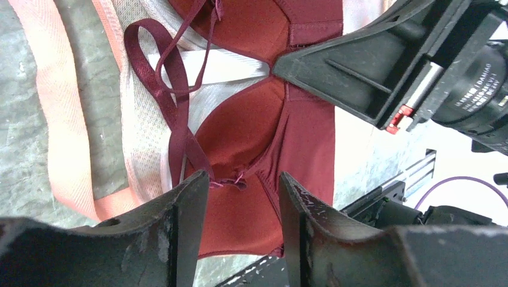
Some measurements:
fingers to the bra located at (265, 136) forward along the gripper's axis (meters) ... 0.05
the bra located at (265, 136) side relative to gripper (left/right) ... right
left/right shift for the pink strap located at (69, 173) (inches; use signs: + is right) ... -4
